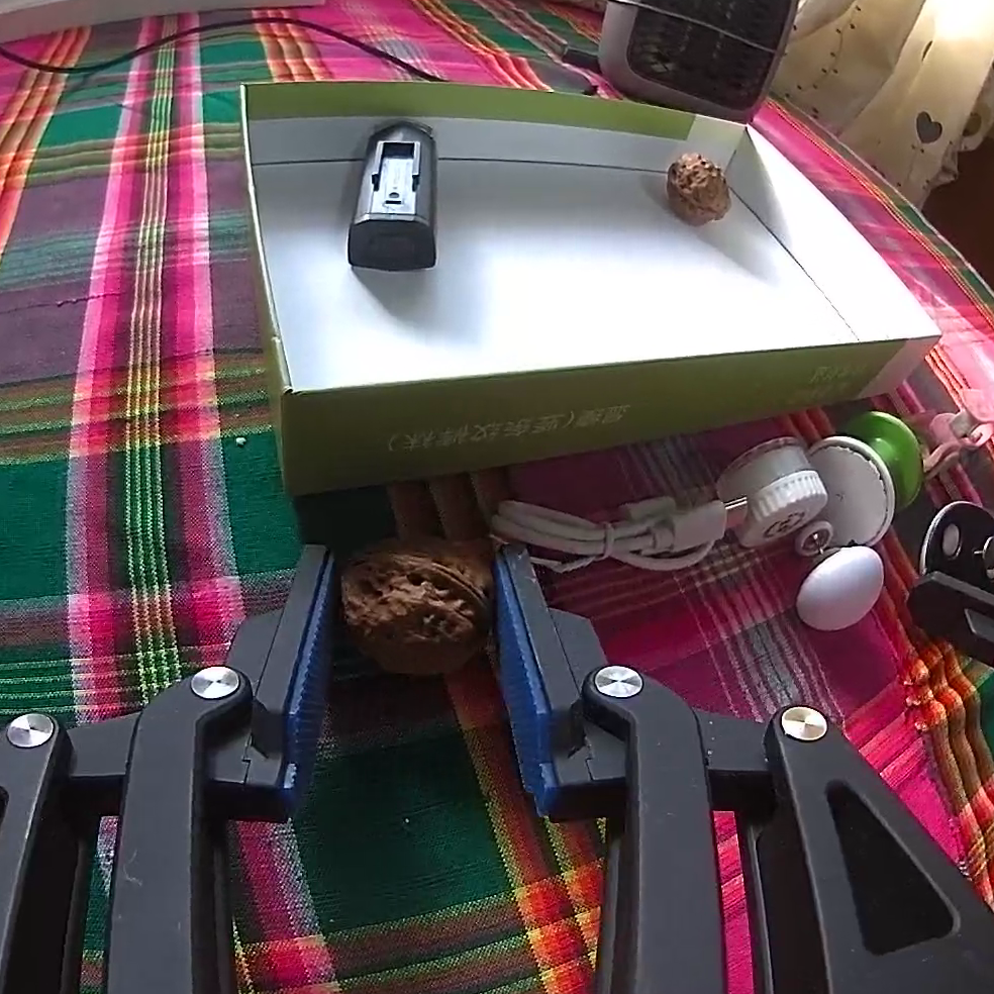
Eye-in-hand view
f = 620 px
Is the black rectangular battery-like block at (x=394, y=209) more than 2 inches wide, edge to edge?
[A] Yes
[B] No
B

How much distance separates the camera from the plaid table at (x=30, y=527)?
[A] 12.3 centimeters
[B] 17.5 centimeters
A

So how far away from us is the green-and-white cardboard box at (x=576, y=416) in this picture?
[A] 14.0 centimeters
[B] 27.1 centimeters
A

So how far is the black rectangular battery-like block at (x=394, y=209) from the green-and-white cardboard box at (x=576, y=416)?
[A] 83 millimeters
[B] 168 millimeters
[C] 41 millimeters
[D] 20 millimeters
A

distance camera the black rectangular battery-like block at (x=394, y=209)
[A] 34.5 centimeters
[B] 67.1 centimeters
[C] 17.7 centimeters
C

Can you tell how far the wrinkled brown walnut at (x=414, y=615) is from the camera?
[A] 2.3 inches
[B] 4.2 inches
B

